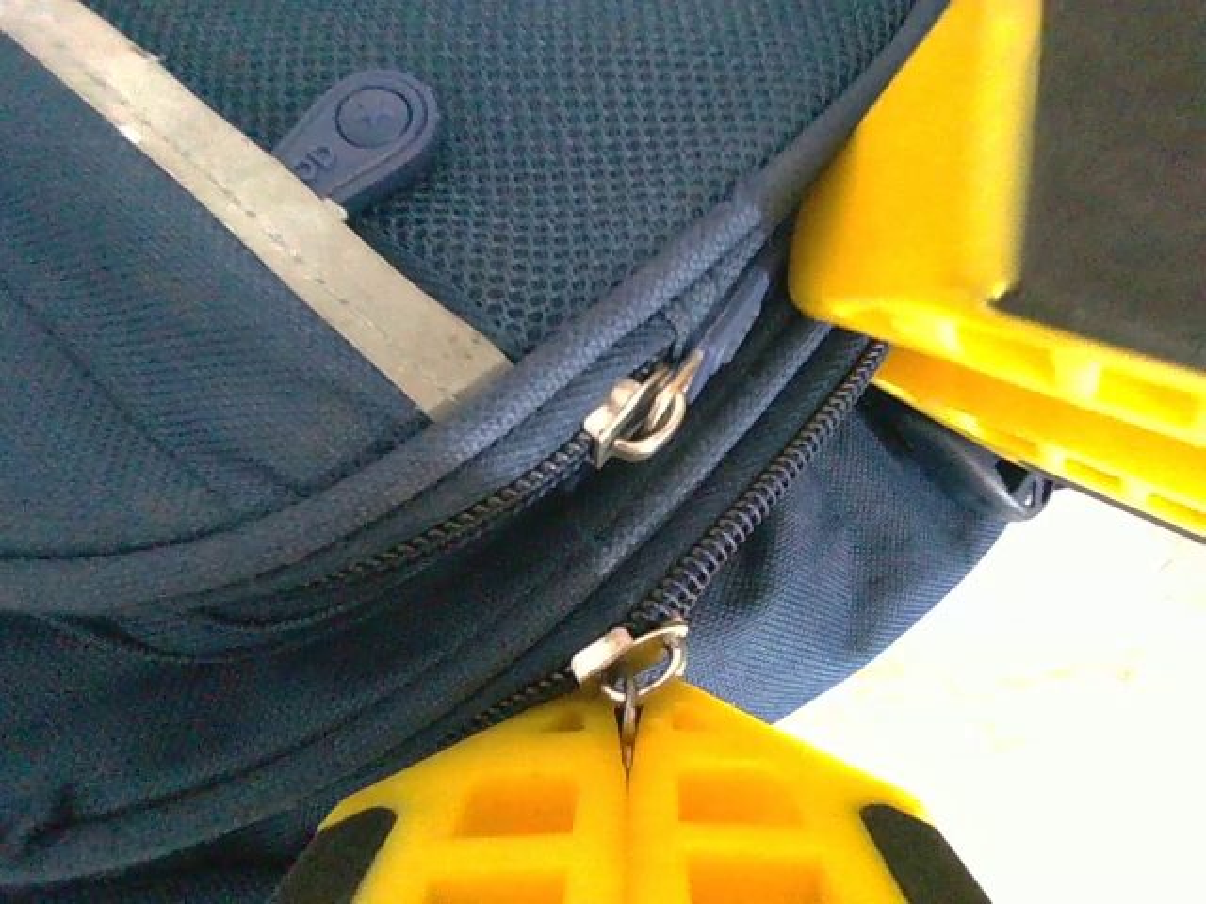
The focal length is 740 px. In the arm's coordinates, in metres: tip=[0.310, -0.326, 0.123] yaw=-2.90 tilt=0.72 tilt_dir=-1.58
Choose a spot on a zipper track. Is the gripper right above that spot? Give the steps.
Zipper track: pixel (675, 594)
Spot straight below the gripper: (536, 684)
Error right in the picture ≈ 0.004 m
Error up in the picture ≈ 0.017 m
Picture right, in the arm's axes = (cos(yaw), sin(yaw)) = (cos(-2.90), sin(-2.90)) = (-0.971, -0.239)
Picture up, in the arm's axes = (-sin(yaw), cos(yaw)) = (0.239, -0.971)
Move = error right × picture right + error up × picture up = 0.004 × (-0.971, -0.239) + 0.017 × (0.239, -0.971) = (0.000, -0.017) m
Target = tip + move = (0.310, -0.326) + (0.000, -0.017) = (0.310, -0.343) m
Length of the move = √(0.000² + (-0.017)²) = 0.017 m
Lined up (within 0.02 m)? 0.017 < 0.02, so yes
